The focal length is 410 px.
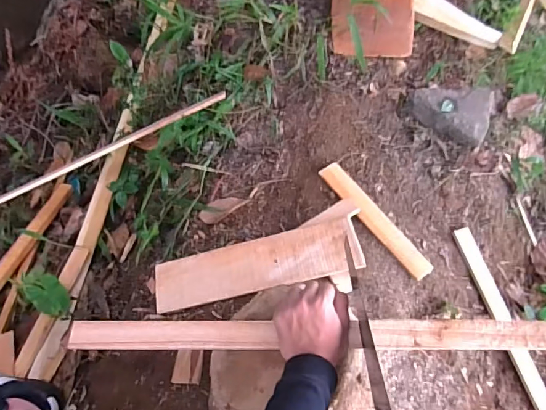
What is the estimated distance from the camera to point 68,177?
3.988 ft

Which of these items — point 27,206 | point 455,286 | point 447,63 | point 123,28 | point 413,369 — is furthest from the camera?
point 123,28

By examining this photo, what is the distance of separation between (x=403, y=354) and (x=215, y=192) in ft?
1.60

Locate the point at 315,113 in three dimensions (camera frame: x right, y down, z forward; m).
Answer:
(0.092, -0.200, 0.941)

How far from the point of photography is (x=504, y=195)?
37.80 inches

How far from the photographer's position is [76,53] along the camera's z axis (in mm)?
1316

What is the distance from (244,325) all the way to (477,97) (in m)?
0.70

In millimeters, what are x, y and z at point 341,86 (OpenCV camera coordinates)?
(152, -266, 965)

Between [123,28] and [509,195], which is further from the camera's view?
[123,28]

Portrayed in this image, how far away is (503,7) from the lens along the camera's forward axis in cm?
106.3

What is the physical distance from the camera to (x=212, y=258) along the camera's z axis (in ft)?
2.65

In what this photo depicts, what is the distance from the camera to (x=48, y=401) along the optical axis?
0.70 m

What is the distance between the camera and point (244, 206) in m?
0.87

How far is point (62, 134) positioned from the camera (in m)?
1.31

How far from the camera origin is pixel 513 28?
1029 mm

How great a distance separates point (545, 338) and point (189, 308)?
551 millimetres

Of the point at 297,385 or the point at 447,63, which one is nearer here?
the point at 297,385

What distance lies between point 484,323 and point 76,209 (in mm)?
997

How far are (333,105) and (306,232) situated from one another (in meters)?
0.32

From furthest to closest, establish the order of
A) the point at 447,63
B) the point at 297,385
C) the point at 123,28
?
the point at 123,28
the point at 447,63
the point at 297,385

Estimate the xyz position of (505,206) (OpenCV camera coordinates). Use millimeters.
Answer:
(514, 7, 950)

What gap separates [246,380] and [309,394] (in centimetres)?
13.0

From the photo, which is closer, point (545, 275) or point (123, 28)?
point (545, 275)
